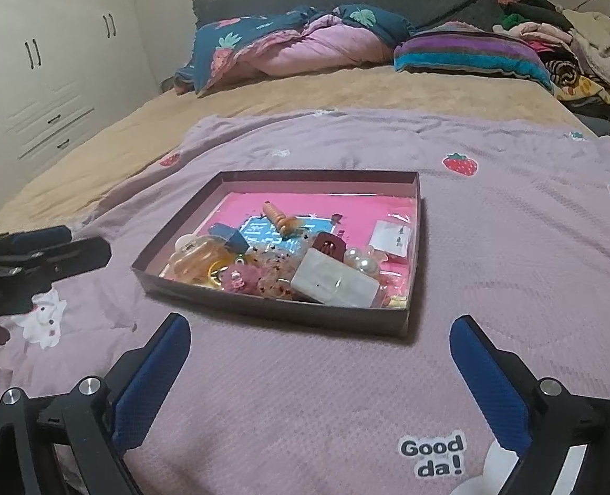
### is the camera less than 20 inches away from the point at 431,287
yes

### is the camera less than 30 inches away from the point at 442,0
no

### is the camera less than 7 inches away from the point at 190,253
no

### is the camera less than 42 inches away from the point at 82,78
no

